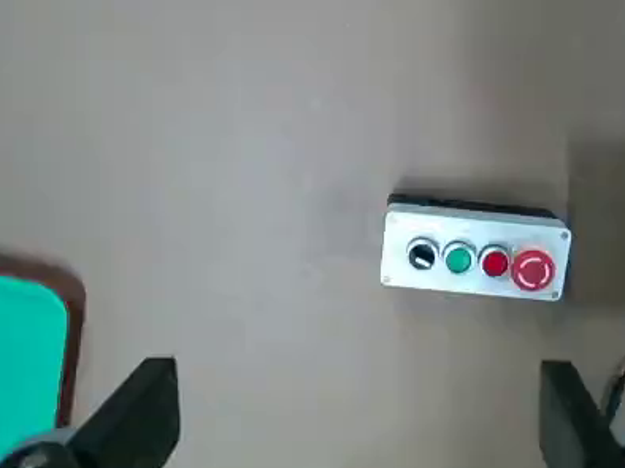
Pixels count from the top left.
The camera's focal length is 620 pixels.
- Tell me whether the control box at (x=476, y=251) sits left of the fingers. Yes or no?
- No
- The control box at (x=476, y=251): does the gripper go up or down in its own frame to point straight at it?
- Move the gripper down.
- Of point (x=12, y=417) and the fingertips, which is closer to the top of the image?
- The fingertips are closer to the top edge than point (x=12, y=417).
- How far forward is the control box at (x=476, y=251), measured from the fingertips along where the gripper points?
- The control box at (x=476, y=251) is 39.8 cm ahead.
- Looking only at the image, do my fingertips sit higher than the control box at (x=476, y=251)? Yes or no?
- No.
